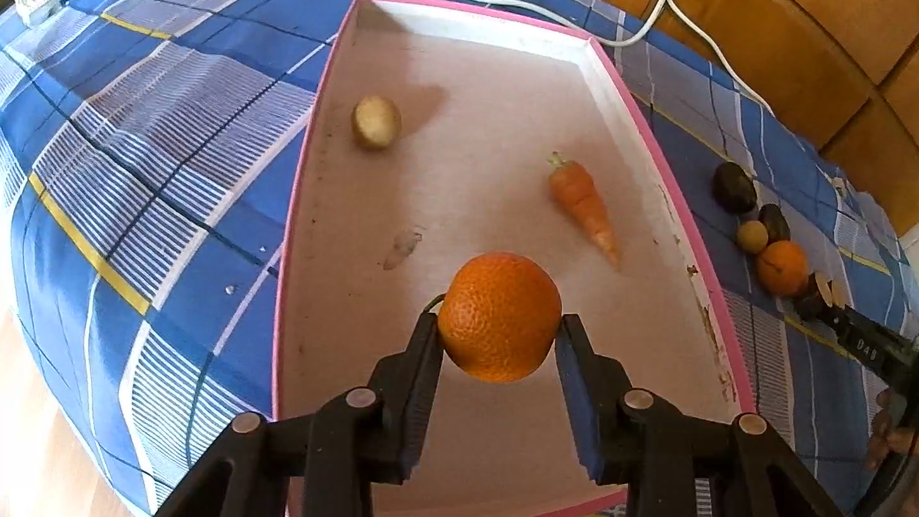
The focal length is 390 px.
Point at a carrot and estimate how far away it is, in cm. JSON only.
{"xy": [584, 204], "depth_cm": 19.0}
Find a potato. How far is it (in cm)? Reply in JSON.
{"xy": [377, 121], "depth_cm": 17.1}
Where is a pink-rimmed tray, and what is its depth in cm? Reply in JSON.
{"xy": [639, 121], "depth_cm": 22.9}
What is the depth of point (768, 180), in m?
0.33
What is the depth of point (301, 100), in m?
0.20
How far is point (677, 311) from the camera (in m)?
0.18
